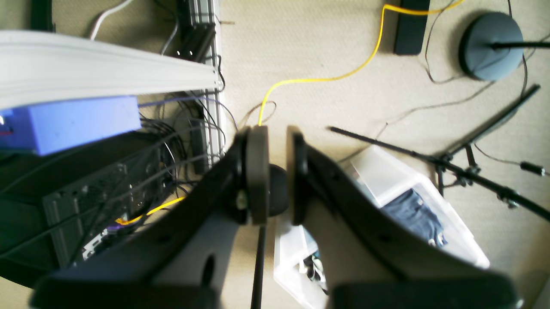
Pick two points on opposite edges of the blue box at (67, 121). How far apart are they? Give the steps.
Physical span ~ 4.0 cm
Opposite edges: (65, 100), (71, 147)
Apparent span = sqrt((71 - 65)**2 + (147 - 100)**2) = 47 px
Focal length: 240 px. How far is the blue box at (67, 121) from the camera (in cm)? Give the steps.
Depth = focal length * physical span / apparent span = 240 * 4.0 / 47 = 20.4 cm
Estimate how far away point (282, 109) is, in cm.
82.6
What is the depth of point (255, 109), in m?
0.826
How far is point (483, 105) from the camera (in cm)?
81.8
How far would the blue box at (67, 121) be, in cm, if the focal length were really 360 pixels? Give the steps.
Depth = focal length * physical span / apparent span = 360 * 4.0 / 47 = 30.6 cm
